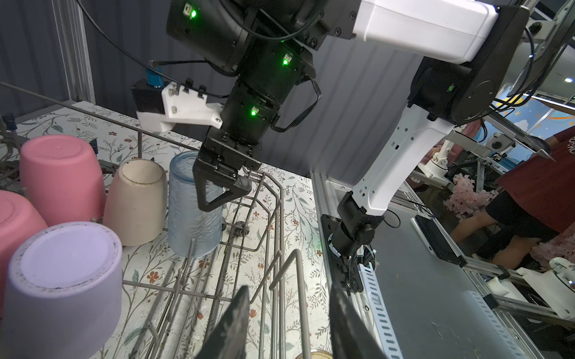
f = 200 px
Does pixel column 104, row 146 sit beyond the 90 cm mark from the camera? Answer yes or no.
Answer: No
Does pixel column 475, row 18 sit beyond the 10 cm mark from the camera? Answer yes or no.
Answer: Yes
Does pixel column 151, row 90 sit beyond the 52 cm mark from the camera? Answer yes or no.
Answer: No
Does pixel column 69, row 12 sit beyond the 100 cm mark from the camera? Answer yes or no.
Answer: No
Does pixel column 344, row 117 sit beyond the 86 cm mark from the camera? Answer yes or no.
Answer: No
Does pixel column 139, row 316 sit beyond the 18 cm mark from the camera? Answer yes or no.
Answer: Yes
